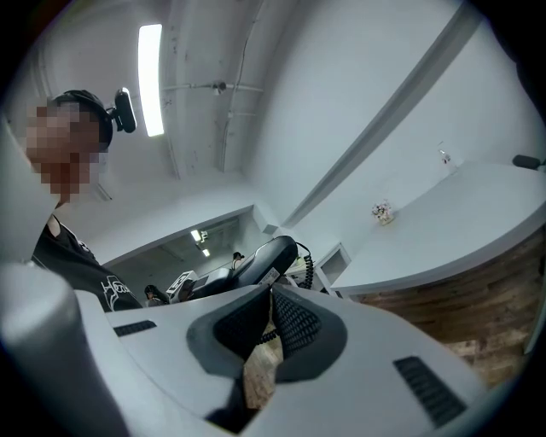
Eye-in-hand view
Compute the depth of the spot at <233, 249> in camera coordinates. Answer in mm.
6389 millimeters

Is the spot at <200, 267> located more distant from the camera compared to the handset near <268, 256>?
yes

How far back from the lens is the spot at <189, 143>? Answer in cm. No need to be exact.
182 centimeters

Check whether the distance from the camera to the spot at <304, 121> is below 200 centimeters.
yes

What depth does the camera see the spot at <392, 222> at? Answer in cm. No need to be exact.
82 centimeters

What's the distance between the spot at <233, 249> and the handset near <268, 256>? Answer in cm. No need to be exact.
669 centimeters

